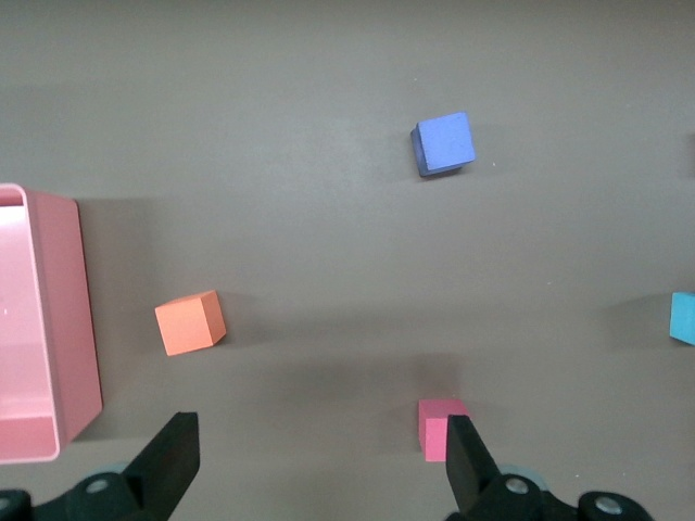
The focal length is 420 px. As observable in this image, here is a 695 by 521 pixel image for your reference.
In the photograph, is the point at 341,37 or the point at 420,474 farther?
the point at 420,474

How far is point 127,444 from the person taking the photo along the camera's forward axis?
1.952ft

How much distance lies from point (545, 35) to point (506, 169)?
17.8cm

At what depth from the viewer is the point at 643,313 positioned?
577 millimetres

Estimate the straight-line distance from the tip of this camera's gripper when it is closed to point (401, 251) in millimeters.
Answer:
418

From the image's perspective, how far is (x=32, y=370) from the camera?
578 millimetres

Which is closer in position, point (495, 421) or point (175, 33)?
point (175, 33)

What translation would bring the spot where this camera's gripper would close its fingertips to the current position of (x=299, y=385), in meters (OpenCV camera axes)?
(-0.062, 0.106, 0.422)

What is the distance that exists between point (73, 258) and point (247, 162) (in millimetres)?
255

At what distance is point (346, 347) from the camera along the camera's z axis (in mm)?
581

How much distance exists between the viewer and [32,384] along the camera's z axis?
1.902 ft

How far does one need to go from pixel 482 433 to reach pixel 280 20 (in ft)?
2.042

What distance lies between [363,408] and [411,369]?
0.286 ft

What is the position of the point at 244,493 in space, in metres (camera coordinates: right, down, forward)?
(-0.153, 0.329, 0.603)

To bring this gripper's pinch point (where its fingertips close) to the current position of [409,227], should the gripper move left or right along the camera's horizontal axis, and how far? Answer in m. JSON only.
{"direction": "right", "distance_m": 0.089}

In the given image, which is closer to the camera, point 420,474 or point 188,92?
point 188,92

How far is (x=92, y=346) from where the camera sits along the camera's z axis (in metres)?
0.570

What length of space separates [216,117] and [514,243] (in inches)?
16.89

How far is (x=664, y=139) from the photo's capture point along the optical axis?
552 mm

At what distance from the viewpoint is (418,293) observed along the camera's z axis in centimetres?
57.3

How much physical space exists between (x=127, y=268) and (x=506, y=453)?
58.9cm

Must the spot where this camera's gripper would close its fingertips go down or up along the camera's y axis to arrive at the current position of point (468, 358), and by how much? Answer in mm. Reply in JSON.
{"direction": "down", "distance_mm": 67}

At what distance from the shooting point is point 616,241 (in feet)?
1.858

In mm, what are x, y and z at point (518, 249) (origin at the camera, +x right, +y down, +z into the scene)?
(226, -22, 567)

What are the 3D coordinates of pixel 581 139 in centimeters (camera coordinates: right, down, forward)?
(30.5, -16.6, 55.2)
